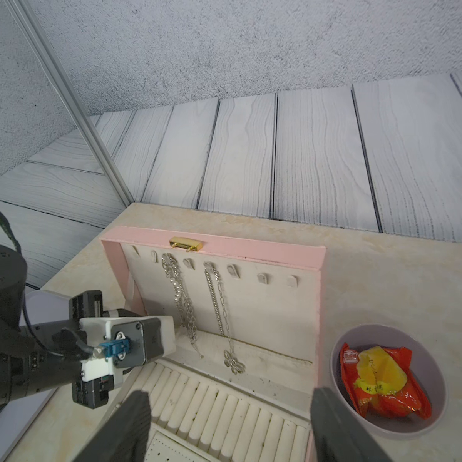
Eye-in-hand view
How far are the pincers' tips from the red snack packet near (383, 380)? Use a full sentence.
Measured from the fingertips, the red snack packet near (383, 380) is 11.1 in away.
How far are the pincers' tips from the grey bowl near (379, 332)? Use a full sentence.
Measured from the fingertips, the grey bowl near (379, 332) is 11.7 in away.
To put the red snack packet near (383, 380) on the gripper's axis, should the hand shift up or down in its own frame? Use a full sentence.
In the gripper's frame, the vertical direction toward the red snack packet near (383, 380) is down.
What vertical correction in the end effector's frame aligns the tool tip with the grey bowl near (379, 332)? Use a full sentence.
In the gripper's frame, the vertical correction needed to align with the grey bowl near (379, 332) is 5.8 in down.
